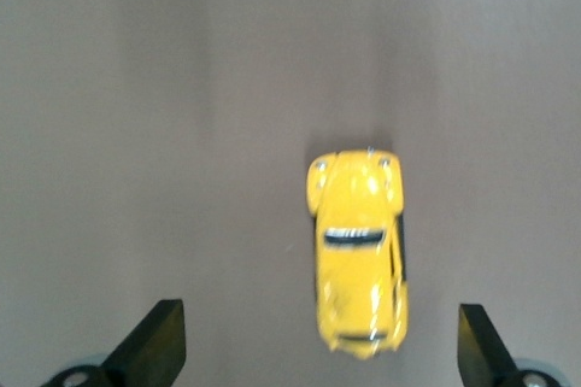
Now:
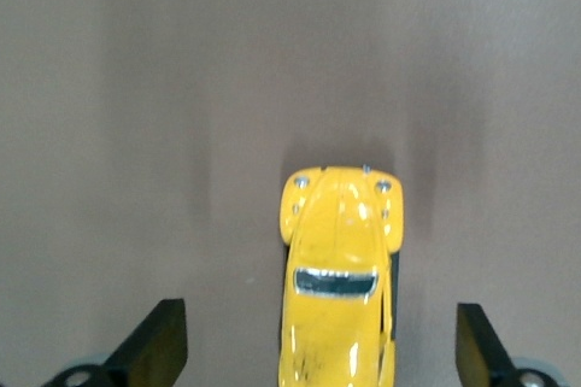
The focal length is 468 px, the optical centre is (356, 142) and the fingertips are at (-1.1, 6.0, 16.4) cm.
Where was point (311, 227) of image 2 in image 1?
[332, 199]
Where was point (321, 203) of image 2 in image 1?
[337, 180]
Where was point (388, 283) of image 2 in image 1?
[395, 236]
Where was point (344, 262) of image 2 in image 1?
[359, 222]
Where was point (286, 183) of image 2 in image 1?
[309, 168]
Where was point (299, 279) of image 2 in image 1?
[326, 238]
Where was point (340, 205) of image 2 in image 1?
[352, 180]
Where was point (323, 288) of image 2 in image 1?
[345, 243]
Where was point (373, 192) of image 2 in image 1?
[377, 167]
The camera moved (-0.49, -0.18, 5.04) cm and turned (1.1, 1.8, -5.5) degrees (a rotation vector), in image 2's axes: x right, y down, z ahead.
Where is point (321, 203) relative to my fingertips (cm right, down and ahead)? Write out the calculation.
In image 1: (337, 180)
Lens distortion: small
With the camera's turn undone = (337, 180) rotated by (-1.1, -1.8, 5.5) degrees = (318, 186)
Parallax in y = 186 - 203 = -17 px
Pixels from centre = 186 - 142 = 44 px
Depth = (focal length × move down - pixels from centre × move ahead) / parallax = (468 × (-0.18) - 44 × 5.04) / (-17) = (-84.24 - 221.76) / (-17) = -306 / (-17) = 18.0 cm
Right of the camera = (x - centre x) × depth / focal length = (321 - 356) × 18.0 / 468 = -1.3 cm
Down from the camera = (y - centre y) × depth / focal length = (203 - 142) × 18.0 / 468 = 2.3 cm
Offset = (right, down, depth) - fingertips = (-1.3, 2.3, 18.0) - (-1.1, 6.0, 16.4) = (-0.2, -3.7, 1.6) cm
Would the fingertips close on that exact spot? no
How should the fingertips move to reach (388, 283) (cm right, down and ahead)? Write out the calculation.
In image 1: (395, 236)
Lens distortion: small
With the camera's turn undone = (395, 236) rotated by (-1.1, -1.8, 5.5) degrees = (371, 248)
Parallax in y = 248 - 283 = -35 px
Pixels from centre = 248 - 142 = 106 px
Depth = (focal length × move down - pixels from centre × move ahead) / parallax = (468 × (-0.18) - 106 × 5.04) / (-35) = (-84.24 - 534.24) / (-35) = -618.48 / (-35) = 17.7 cm
Right of the camera = (x - centre x) × depth / focal length = (388 - 356) × 17.7 / 468 = 1.2 cm
Down from the camera = (y - centre y) × depth / focal length = (283 - 142) × 17.7 / 468 = 5.3 cm
Offset = (right, down, depth) - fingertips = (1.2, 5.3, 17.7) - (-1.1, 6.0, 16.4) = (2.3, -0.7, 1.3) cm
Would the fingertips close on that exact spot? maybe
